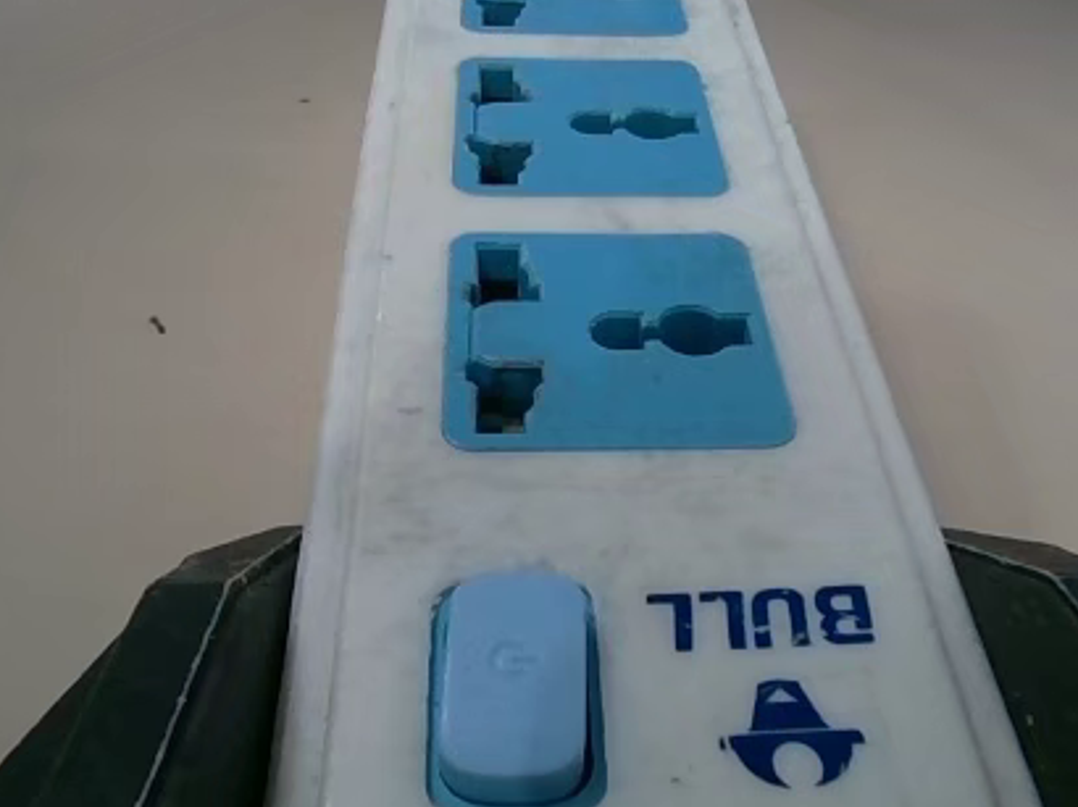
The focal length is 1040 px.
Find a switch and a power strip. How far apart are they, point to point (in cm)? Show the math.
Switch: pixel (511, 632), depth: about 7.3 cm
Power strip: pixel (640, 695), depth: about 7.2 cm
Difference across the image: about 1.0 cm
Depth difference = 7.3 - 7.2 = 0.1 cm
Total distance = sqrt(difference across the image^2 + depth difference^2) = sqrt(1.0^2 + 0.1^2) = 1.0 cm
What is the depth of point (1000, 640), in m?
0.077
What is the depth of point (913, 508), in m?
0.084
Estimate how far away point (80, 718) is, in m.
0.062
